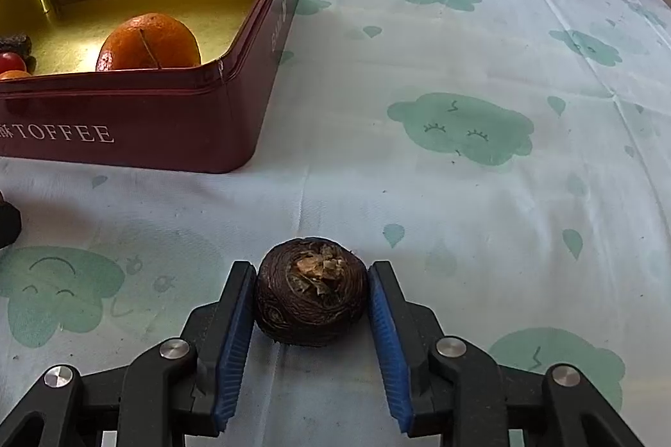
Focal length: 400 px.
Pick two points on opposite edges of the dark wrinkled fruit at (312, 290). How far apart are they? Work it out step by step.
Physical size ≈ 3.3 cm
Endpoints: (306, 345), (318, 238)
Size in the image = sqrt((318 - 306)^2 + (345 - 238)^2) = 108 px
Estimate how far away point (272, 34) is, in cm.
18.1
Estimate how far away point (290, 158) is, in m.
0.165
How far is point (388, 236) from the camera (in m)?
0.140
